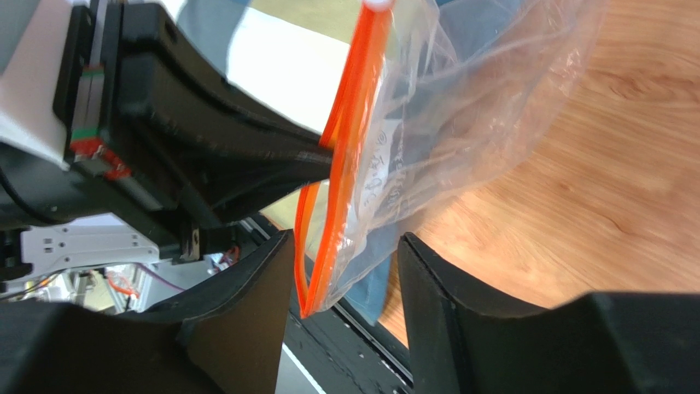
- deeper object, point <322, 70> vs point <200, 276>: point <200, 276>
- camera depth of point <540, 122>: 34.8 centimetres
- line length point <322, 70> to point <549, 137>: 23.3 centimetres
- point <549, 137> depth value: 34.7 centimetres
- estimated depth of point <228, 172>: 17.0 centimetres
- closest to lens, point <317, 122> or point <430, 361>: point <430, 361>
- Euclidean distance point <200, 276> to point <317, 122>: 55.1 centimetres
